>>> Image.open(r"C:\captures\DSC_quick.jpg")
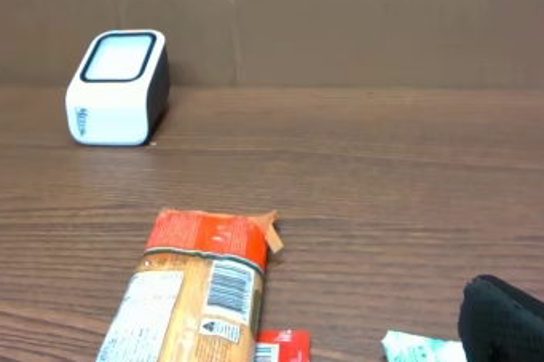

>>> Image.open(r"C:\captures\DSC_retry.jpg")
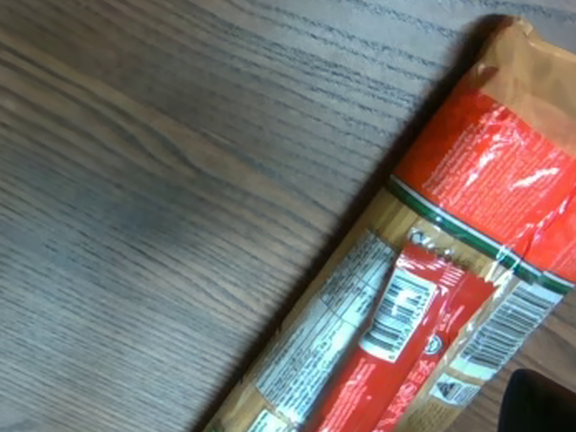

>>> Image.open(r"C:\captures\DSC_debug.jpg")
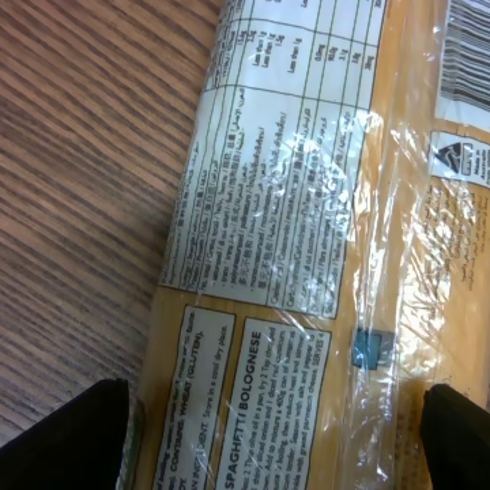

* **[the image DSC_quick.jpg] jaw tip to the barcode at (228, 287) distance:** 0.226 m
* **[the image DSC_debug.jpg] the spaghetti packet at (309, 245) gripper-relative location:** 0.007 m to the right, 0.031 m up, 0.014 m forward
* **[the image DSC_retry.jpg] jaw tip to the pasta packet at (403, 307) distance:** 0.119 m
